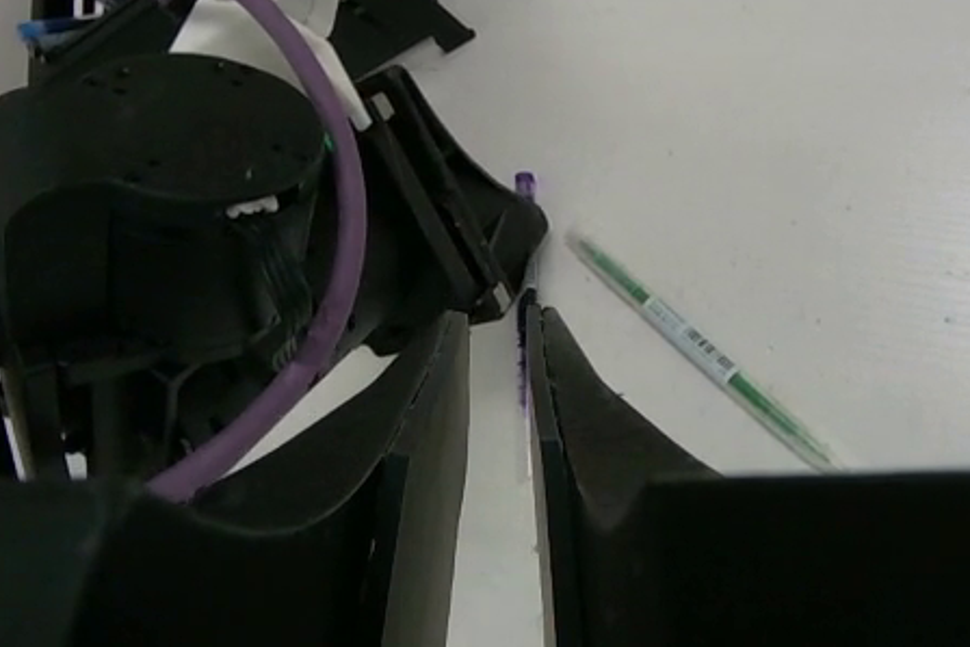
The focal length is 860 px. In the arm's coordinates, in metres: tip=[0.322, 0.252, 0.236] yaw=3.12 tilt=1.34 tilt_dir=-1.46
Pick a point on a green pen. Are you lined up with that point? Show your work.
Green pen: pixel (700, 336)
Going straight down, the gripper lands at: (796, 472)
Offset right in the image ≈ -0.028 m
Offset up in the image ≈ 0.055 m
Image right, in the arm's axes = (cos(yaw), sin(yaw)) = (cos(3.12), sin(3.12)) = (-1.000, 0.022)
Image up, in the arm's axes = (-sin(yaw), cos(yaw)) = (-0.022, -1.000)
Move = offset right × image right + offset up × image up = -0.028 × (-1.000, 0.022) + 0.055 × (-0.022, -1.000) = (0.027, -0.056) m
New position = tip + move = (0.322, 0.252) + (0.027, -0.056) = (0.349, 0.196) m
Length of the move = √(0.027² + (-0.056)²) = 0.062 m
Lined up (within 0.02 m)? 0.062 ≥ 0.02, so no
